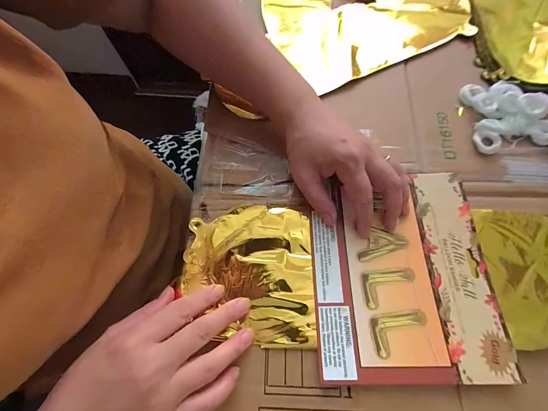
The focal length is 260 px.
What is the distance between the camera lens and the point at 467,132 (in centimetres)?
31.7

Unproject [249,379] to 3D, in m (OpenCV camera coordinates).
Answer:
(-0.021, 0.150, 0.228)

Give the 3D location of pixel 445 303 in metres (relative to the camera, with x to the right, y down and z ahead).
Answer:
(0.156, 0.089, 0.241)

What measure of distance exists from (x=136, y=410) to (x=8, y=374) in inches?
3.22

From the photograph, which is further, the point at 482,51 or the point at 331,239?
the point at 482,51

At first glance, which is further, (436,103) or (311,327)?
(436,103)

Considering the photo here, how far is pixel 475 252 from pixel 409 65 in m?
0.251

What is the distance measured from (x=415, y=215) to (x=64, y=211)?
0.305 metres

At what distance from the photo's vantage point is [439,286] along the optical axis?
0.810 ft

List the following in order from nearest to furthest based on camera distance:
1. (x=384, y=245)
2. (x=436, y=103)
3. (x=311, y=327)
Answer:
(x=311, y=327)
(x=384, y=245)
(x=436, y=103)

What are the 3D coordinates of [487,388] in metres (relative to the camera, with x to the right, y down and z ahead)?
(0.173, 0.149, 0.215)

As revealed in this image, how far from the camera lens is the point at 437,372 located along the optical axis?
0.218m

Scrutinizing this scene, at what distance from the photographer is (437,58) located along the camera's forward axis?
14.25 inches

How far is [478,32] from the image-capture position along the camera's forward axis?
370 mm

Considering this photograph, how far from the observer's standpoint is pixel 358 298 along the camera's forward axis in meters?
0.245

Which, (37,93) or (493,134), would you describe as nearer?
(37,93)

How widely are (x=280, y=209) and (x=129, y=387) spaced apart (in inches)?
7.43

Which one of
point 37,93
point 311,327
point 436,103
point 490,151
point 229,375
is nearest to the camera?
point 37,93

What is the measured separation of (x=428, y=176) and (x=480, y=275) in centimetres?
10.9

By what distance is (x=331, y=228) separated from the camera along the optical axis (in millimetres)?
270

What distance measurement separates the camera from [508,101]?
0.312 m

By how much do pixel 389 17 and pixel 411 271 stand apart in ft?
1.161

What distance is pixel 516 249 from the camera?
0.862 ft
